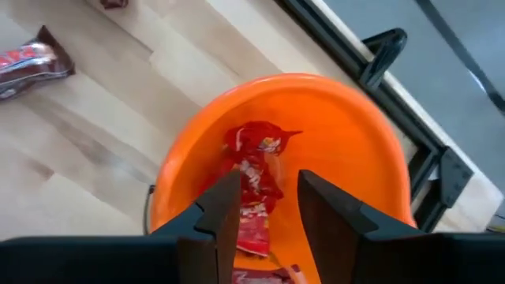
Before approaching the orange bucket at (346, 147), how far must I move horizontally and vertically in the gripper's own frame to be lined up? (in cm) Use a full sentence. The gripper should go 6.4 cm to the right and 2.0 cm down.
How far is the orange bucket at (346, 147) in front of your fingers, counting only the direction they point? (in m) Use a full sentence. Only counting the approach direction, the orange bucket at (346, 147) is forward of the fingertip plane by 0.092 m.
